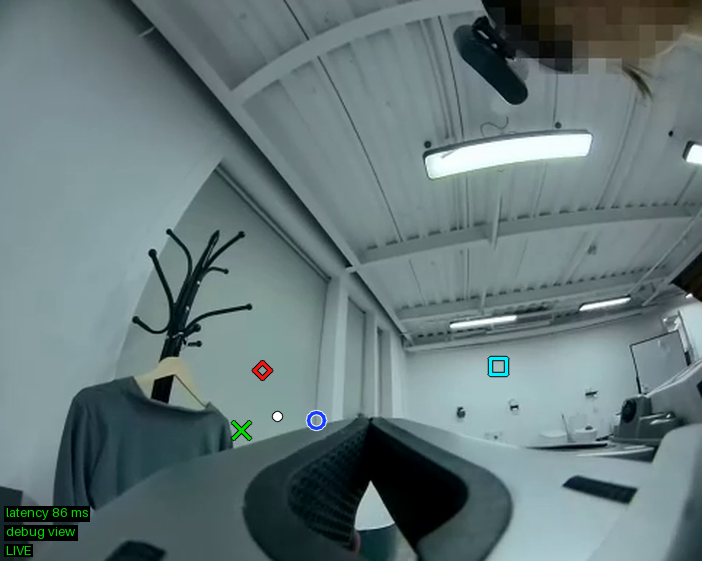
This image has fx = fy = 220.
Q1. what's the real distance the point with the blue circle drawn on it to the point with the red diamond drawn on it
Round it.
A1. Roughly 0.8 metres.

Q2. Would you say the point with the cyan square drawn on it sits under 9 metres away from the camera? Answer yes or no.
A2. Yes.

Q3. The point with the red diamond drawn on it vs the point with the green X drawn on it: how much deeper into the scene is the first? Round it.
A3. Roughly 0.3 metres.

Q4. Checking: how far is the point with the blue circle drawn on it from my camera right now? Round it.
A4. Roughly 1.7 metres.

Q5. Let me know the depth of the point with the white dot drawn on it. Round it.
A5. Roughly 1.4 metres.

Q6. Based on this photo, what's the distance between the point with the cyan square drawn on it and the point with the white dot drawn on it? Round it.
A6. Roughly 4.8 metres.

